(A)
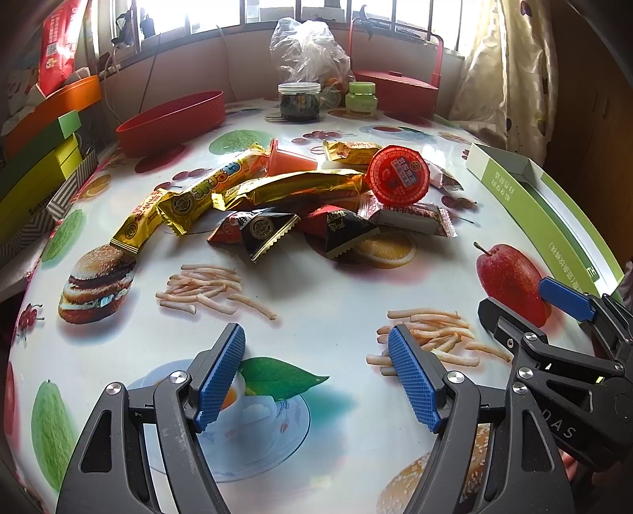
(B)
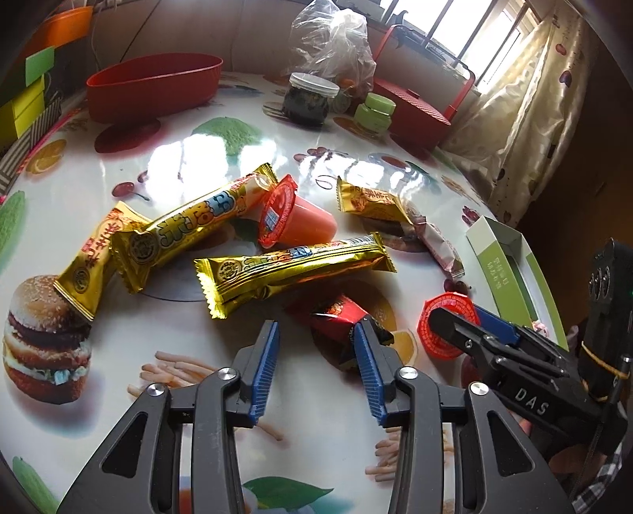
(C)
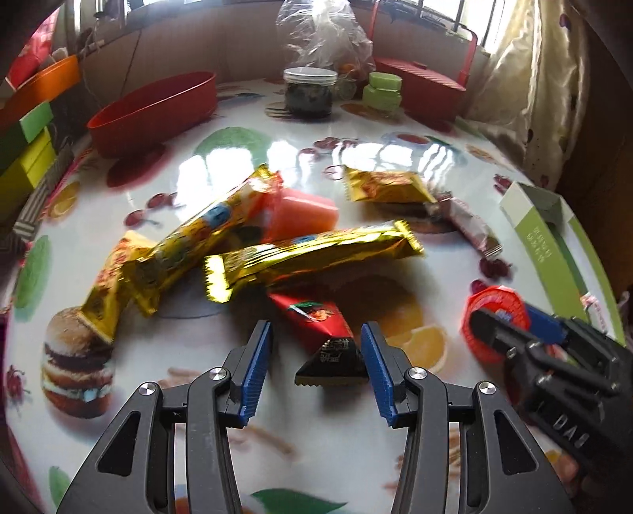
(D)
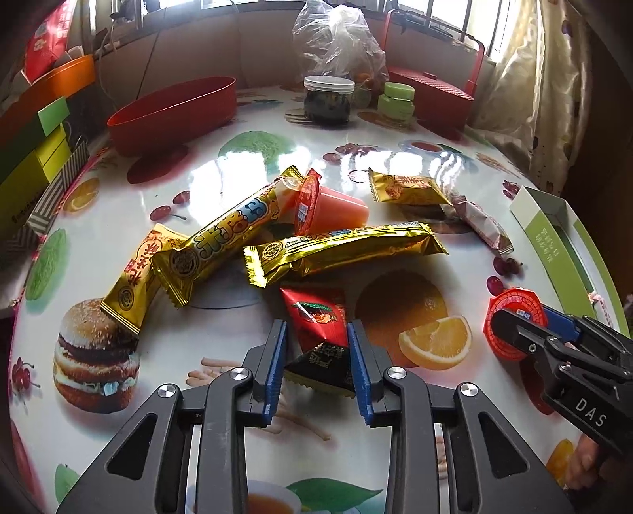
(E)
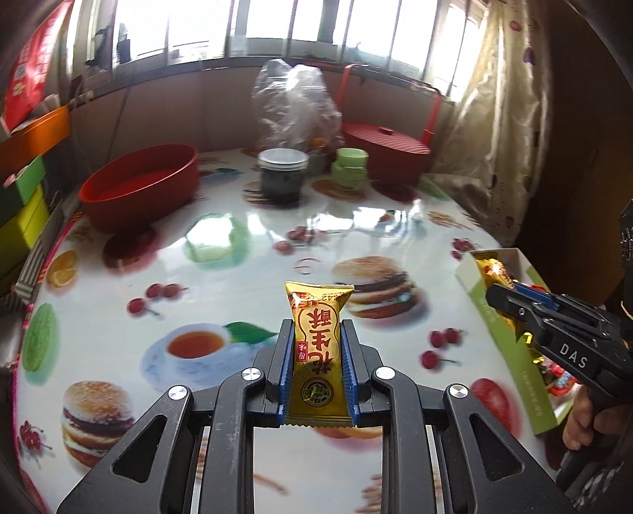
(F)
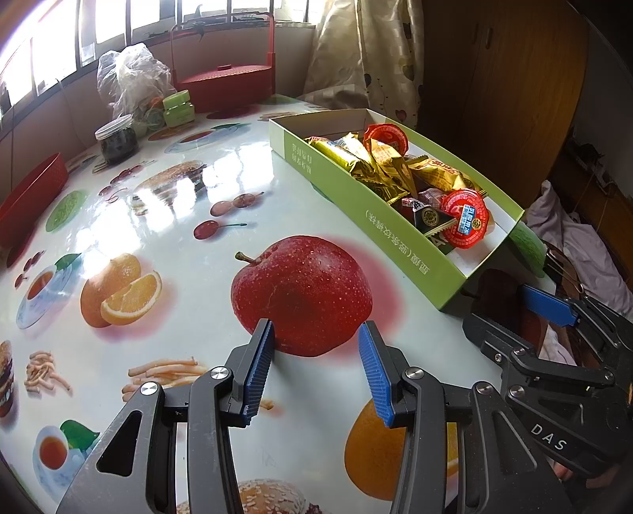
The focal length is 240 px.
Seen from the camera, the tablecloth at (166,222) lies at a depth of 176 mm.
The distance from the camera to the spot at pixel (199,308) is 132 mm.
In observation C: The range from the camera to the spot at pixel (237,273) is 122 mm.
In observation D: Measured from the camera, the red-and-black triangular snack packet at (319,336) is 107 mm away.
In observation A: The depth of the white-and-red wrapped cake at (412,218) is 163 mm.
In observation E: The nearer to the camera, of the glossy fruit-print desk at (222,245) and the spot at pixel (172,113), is the glossy fruit-print desk at (222,245).
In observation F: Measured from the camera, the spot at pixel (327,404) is 105 mm away.
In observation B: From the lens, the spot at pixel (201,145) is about 198 mm away.
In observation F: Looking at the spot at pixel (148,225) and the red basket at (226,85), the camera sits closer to the spot at pixel (148,225).
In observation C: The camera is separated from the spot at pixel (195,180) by 190 mm.
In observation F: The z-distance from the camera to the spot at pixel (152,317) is 124 mm.
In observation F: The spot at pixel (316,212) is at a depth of 188 mm.
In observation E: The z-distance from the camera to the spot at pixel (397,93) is 531 mm.
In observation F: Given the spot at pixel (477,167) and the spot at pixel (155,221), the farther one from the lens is the spot at pixel (477,167).
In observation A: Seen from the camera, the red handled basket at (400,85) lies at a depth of 367 mm.
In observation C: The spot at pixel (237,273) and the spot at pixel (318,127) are 220 mm apart.
